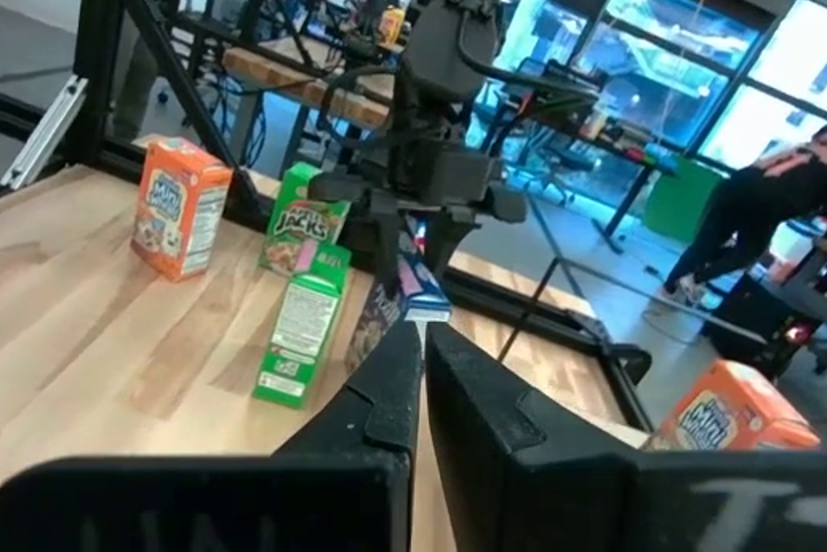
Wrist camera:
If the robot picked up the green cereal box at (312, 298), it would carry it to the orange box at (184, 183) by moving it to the left in the frame.
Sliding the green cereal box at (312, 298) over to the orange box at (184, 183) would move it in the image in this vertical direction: up.
